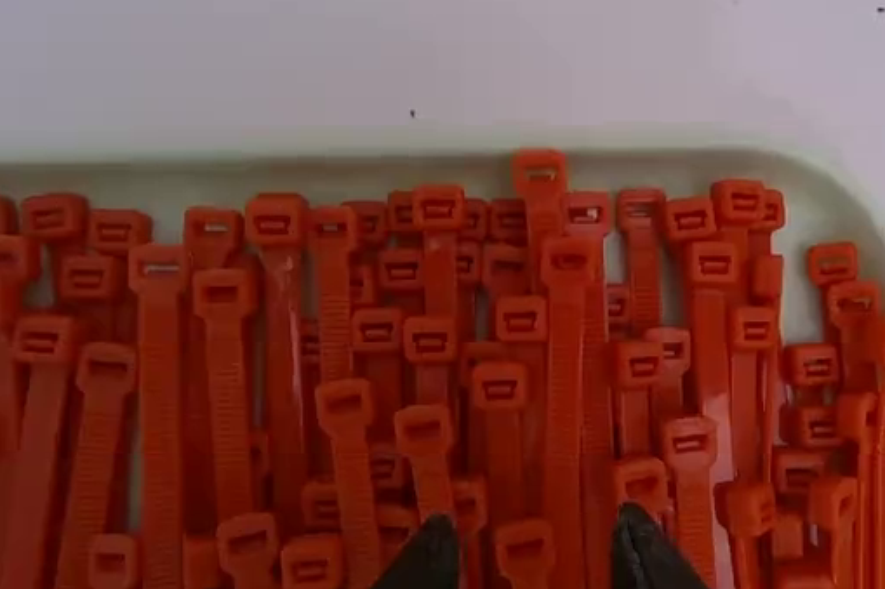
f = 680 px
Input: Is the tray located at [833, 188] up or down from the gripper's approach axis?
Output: Up
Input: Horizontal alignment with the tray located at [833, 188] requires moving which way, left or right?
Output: Right
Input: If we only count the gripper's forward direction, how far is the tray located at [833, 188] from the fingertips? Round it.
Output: 6 centimeters
